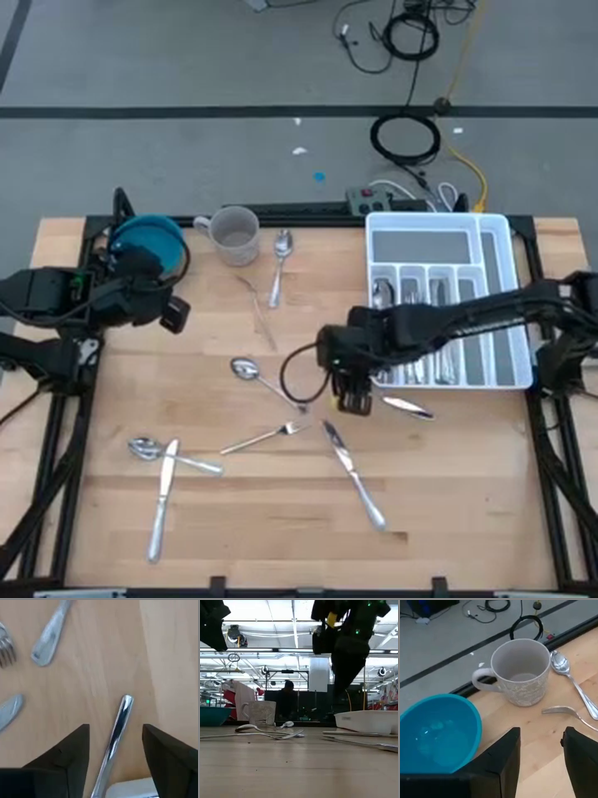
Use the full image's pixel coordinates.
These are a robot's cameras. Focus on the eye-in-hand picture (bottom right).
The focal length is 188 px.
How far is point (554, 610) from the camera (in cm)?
191.3
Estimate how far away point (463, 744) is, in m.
0.340
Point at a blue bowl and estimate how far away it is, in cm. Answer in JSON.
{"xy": [433, 732], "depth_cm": 34.1}
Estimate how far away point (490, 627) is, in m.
1.864
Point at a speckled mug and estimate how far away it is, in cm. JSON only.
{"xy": [522, 670], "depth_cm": 39.6}
